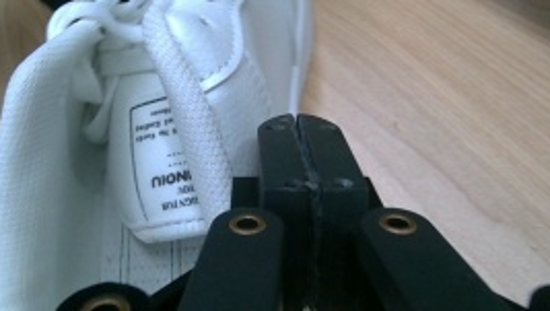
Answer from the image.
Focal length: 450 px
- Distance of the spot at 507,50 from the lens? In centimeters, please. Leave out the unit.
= 19.1
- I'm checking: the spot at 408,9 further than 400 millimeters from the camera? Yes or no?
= no
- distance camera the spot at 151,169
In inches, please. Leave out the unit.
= 5.3
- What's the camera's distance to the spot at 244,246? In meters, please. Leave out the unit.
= 0.068
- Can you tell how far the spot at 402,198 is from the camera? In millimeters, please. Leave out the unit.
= 173
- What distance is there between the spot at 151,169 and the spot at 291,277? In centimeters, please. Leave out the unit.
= 6.9
